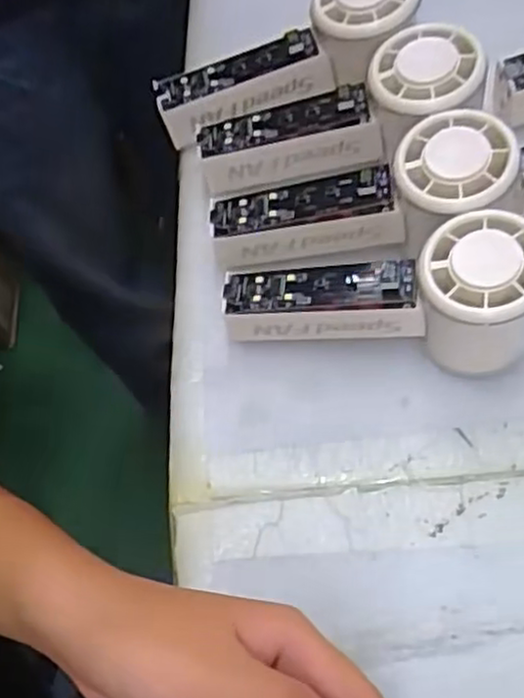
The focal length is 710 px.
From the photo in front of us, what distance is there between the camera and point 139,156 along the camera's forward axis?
607mm

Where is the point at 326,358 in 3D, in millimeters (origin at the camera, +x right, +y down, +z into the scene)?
(34, 8, 373)

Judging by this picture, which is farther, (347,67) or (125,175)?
(125,175)

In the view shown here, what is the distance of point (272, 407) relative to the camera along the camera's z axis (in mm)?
361

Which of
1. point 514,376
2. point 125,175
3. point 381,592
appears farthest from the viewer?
point 125,175

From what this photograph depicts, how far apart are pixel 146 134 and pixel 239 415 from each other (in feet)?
1.039

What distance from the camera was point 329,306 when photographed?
13.62 inches

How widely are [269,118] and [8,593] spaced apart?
0.923ft

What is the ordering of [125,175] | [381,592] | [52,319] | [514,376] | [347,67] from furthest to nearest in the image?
[52,319] → [125,175] → [347,67] → [514,376] → [381,592]

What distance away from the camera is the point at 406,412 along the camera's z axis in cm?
35.6

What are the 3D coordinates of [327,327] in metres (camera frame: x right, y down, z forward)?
(0.033, -0.007, 0.360)

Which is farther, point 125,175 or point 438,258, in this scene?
point 125,175

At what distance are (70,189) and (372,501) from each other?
392 millimetres

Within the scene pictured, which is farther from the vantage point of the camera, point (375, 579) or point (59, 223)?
point (59, 223)

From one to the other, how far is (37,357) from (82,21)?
0.849 metres

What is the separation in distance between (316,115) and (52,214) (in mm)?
295

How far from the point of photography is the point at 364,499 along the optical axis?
33.2 centimetres

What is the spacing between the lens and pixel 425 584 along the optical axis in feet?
1.013

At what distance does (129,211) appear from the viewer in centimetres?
64.3

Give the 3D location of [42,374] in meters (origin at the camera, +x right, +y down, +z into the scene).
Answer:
(-0.394, 0.059, 1.292)

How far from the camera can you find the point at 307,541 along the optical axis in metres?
0.326

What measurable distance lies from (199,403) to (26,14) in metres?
0.292

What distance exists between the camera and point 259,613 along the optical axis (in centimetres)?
24.9
